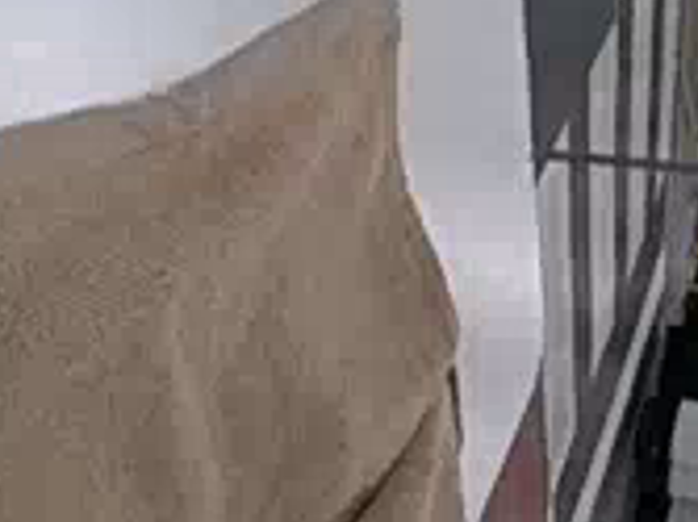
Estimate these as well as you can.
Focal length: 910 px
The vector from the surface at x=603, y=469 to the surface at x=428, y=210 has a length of 6.796 metres.
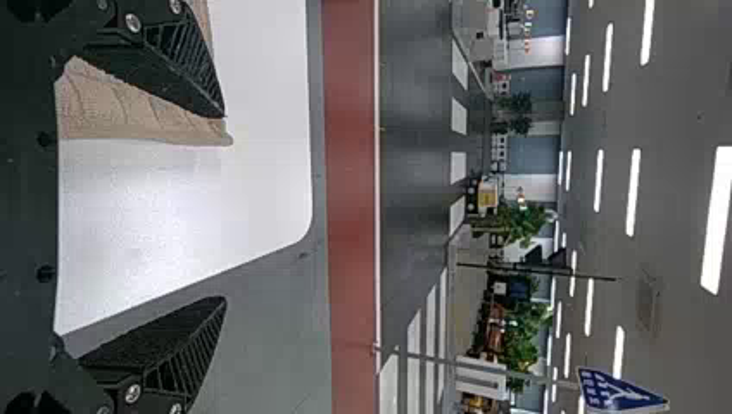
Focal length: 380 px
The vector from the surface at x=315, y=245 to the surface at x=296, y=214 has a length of 1.730 metres.
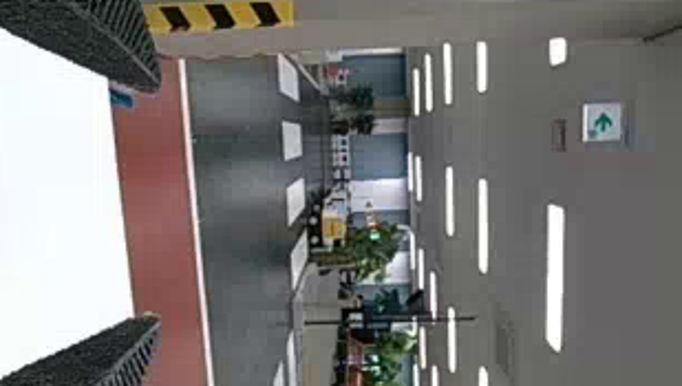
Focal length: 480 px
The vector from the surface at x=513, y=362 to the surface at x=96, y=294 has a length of 5.746 metres.
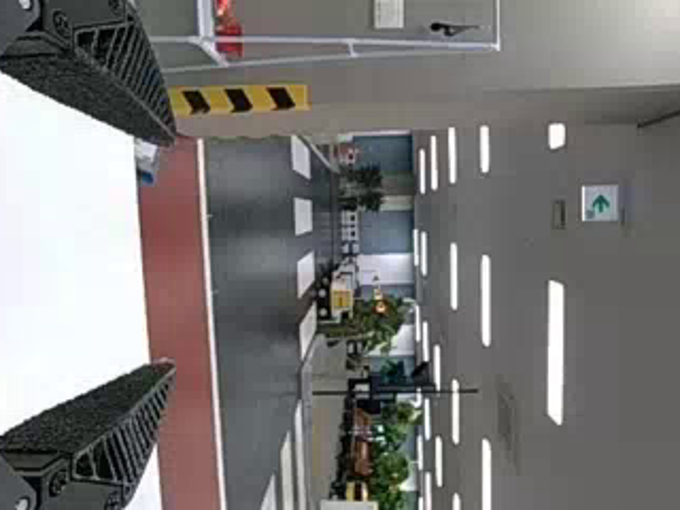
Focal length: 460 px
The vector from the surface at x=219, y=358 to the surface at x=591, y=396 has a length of 2.785 metres.
